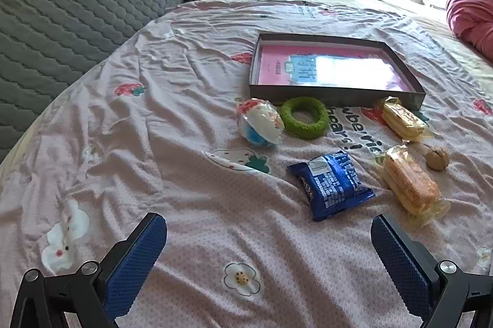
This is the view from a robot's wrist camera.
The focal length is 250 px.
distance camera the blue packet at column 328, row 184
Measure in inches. 9.4 inches
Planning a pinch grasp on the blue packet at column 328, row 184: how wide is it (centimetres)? 5.8 centimetres
